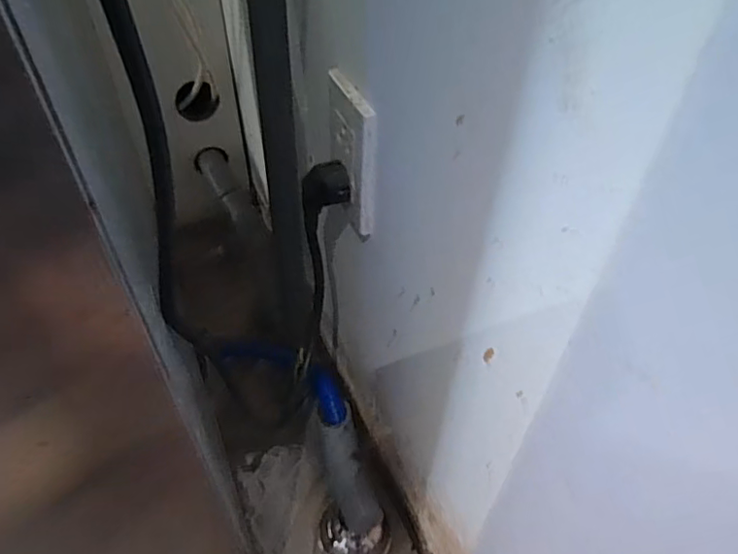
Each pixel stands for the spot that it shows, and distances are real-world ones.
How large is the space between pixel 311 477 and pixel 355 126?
1.536 ft

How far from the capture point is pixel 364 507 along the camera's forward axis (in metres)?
0.606

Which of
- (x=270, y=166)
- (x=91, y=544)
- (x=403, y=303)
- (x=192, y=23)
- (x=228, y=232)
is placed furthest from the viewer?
(x=228, y=232)

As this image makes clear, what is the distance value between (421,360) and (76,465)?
0.468 meters

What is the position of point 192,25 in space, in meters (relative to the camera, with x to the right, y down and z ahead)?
(-0.231, -0.329, 0.768)

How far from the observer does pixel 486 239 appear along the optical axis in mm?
331

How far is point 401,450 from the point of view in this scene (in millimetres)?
638

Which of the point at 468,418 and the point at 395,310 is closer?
the point at 468,418

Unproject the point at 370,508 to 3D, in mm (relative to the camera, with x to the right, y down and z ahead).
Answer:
(2, 239, 605)

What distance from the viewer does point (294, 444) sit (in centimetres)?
75.4

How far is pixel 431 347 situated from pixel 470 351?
0.228ft

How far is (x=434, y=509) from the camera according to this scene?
59.2 centimetres

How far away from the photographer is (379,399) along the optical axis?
2.191 feet

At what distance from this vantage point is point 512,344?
0.343m

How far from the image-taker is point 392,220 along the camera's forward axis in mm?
452

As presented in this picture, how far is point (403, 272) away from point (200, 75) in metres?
0.520

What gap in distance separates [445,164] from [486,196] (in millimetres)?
41

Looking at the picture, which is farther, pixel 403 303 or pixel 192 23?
pixel 192 23

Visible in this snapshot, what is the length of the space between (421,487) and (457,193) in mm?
372

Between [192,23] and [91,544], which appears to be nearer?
[91,544]

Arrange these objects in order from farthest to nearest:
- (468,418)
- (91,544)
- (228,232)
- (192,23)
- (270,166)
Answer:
(228,232), (192,23), (91,544), (270,166), (468,418)

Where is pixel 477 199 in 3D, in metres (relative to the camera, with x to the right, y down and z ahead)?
(0.061, -0.043, 0.329)

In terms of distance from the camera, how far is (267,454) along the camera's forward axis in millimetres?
740
